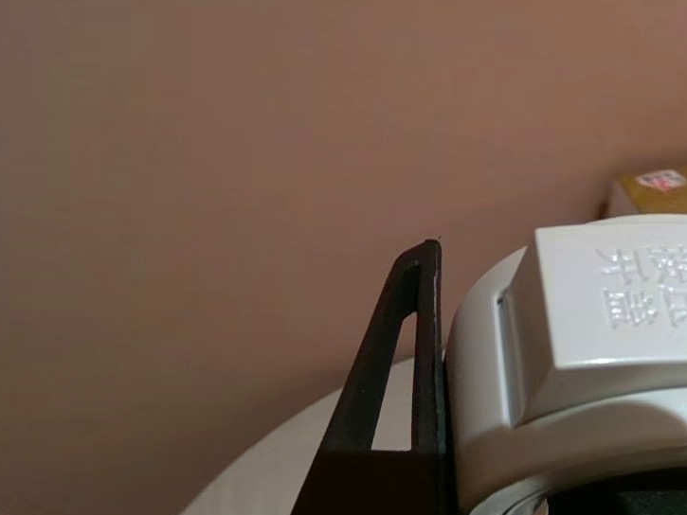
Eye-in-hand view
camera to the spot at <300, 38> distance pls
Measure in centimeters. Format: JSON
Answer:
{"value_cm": 32.7}
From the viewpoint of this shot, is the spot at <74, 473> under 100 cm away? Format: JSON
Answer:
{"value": true}
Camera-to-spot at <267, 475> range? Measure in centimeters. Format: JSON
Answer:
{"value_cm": 46.2}
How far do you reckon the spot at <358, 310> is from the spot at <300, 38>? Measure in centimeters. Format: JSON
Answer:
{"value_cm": 21.6}
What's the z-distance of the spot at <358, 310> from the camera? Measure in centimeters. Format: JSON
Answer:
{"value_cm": 47.7}
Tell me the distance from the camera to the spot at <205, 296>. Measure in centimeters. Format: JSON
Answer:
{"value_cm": 45.0}
